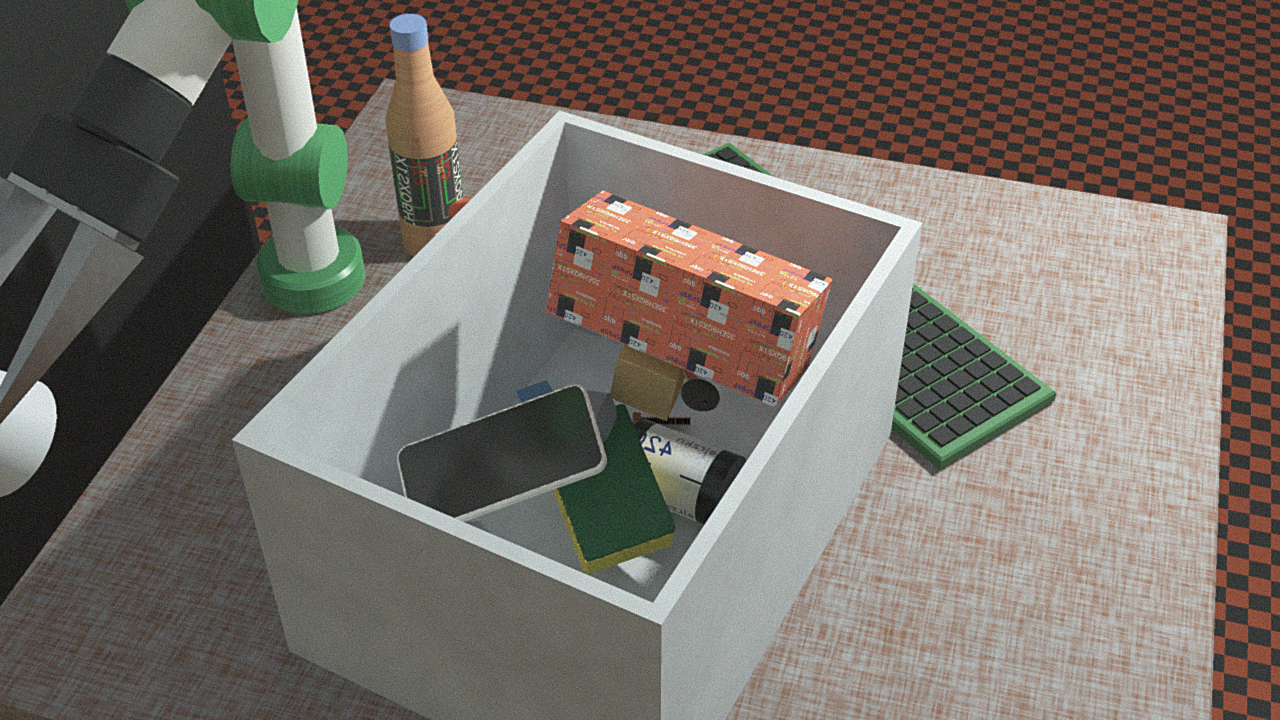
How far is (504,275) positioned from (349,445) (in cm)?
20.2

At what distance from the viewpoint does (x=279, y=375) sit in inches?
52.13

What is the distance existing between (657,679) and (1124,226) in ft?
2.553

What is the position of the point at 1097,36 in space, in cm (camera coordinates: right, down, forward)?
(92.9, -65.7, 317.4)

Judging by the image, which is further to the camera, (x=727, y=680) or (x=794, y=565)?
(x=794, y=565)

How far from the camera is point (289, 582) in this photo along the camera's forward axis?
3.447 ft

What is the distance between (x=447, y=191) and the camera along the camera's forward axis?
138.6cm

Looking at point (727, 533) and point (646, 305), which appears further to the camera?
point (646, 305)

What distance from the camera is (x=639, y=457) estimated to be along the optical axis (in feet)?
3.743

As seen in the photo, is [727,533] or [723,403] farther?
[723,403]

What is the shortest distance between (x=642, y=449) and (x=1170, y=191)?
6.382 ft

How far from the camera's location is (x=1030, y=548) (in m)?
1.182

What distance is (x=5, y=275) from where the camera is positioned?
900 mm

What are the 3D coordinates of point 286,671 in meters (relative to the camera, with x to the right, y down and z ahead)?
(-0.250, 0.220, 1.106)

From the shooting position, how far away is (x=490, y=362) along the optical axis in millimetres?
1232

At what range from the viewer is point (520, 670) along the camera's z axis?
97.2 cm

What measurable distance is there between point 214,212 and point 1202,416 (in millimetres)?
1082
